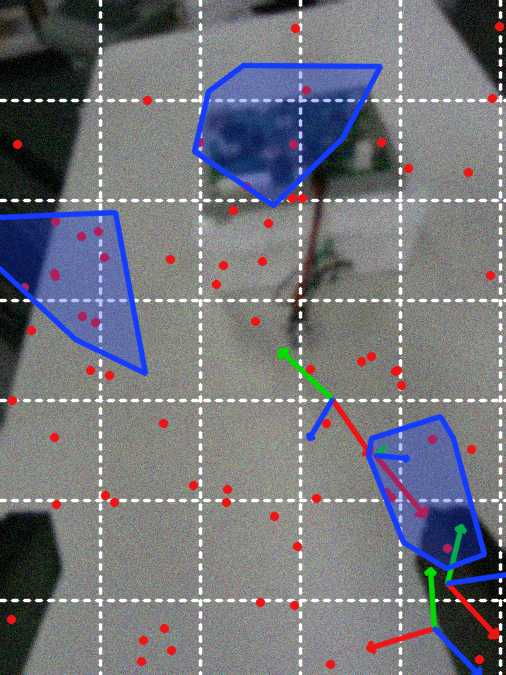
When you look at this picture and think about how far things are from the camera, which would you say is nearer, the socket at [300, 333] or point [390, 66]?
socket at [300, 333]
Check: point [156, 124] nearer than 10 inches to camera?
no
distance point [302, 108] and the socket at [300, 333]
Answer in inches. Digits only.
9.9
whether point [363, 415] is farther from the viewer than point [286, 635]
yes
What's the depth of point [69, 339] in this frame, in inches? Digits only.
20.1
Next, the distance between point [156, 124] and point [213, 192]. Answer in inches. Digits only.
17.2
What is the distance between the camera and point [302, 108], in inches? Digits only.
17.7
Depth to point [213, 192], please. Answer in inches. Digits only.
15.6
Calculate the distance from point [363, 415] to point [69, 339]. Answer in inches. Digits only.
14.1
